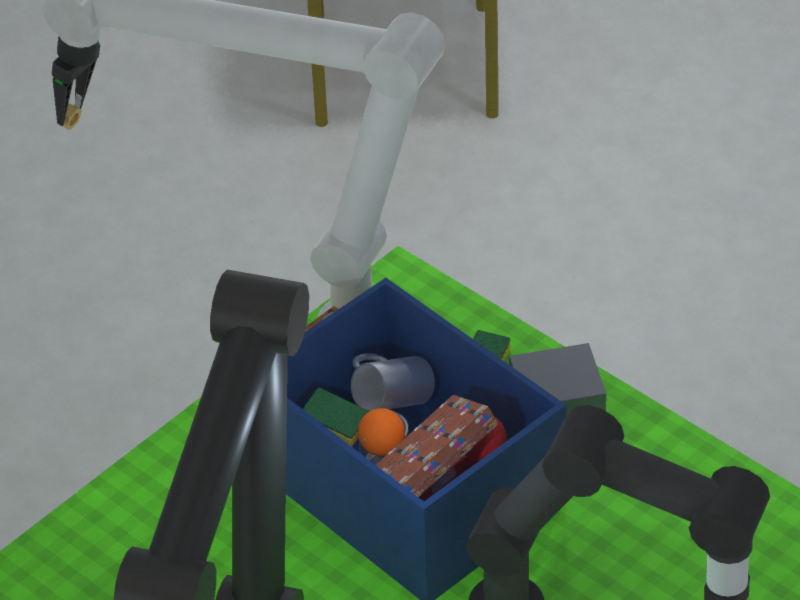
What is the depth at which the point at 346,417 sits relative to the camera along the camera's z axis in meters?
4.560

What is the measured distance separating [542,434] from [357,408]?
12.09 inches

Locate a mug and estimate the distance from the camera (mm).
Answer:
(391, 382), 4579 mm

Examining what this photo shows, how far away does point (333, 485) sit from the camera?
4.504m

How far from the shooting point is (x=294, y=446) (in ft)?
14.883

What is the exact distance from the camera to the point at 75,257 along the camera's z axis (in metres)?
6.232

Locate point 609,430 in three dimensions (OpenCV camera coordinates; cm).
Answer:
(29.4, 18.3, 411.6)

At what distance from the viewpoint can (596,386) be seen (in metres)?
4.732

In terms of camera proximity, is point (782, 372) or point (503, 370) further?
point (782, 372)

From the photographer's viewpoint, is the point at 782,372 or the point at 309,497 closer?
the point at 309,497

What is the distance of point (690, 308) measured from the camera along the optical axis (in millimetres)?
6065

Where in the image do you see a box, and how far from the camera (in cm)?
[438,443], 442.4 cm

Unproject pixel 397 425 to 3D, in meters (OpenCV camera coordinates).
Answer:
(-0.004, 0.193, 4.509)

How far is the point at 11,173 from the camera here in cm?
643.2

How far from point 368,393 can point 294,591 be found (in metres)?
0.472

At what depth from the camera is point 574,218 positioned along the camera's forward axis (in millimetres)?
6272

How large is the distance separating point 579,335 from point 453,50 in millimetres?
961

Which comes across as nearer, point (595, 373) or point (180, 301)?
point (595, 373)

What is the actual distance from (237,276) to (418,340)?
2.382ft
